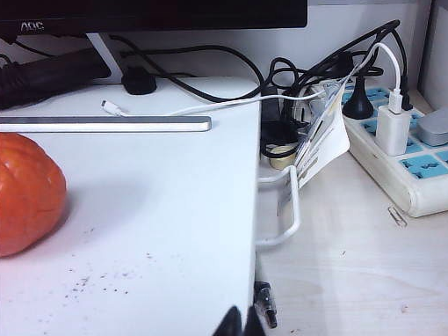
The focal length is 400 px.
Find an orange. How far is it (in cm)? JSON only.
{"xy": [25, 191], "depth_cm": 23.1}
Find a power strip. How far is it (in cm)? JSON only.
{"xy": [425, 161], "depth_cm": 38.1}
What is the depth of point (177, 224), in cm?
27.4
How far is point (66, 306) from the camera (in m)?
0.217
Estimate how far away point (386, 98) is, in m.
0.504
